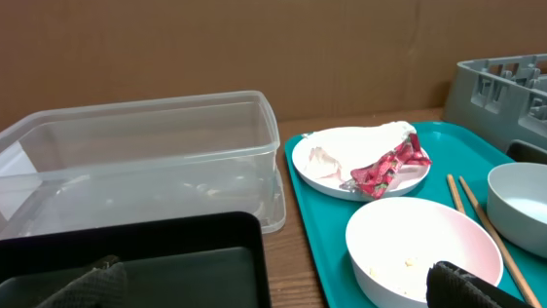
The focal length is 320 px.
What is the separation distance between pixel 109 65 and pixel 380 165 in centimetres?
48.3

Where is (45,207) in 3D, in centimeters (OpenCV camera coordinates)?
(-21.3, 4.9, 29.4)

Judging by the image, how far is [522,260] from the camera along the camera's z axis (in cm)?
29.3

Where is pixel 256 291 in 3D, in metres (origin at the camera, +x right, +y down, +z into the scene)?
(-0.015, 0.125, 0.283)

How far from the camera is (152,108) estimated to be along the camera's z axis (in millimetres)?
439

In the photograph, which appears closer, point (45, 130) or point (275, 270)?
point (275, 270)

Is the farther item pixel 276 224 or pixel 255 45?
pixel 255 45

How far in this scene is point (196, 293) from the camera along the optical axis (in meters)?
0.284

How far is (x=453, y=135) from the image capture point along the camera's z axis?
1.699 feet

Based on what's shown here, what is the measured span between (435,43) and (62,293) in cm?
66.6

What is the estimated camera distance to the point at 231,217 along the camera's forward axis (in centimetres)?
31.1

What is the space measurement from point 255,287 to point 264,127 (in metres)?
0.188

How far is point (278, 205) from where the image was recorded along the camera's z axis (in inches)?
14.85

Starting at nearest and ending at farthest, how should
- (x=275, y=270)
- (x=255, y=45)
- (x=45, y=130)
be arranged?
(x=275, y=270) → (x=45, y=130) → (x=255, y=45)

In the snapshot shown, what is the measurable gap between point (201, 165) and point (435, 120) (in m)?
0.482

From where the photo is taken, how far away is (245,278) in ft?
0.978

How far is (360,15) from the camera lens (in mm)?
548

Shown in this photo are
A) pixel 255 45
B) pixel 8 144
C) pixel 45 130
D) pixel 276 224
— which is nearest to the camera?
pixel 276 224

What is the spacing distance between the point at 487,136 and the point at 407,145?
190 mm

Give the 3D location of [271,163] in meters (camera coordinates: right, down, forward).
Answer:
(-0.002, 0.009, 0.309)

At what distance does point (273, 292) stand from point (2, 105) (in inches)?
24.18

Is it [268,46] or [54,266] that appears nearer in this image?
[54,266]

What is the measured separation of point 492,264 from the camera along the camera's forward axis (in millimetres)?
240
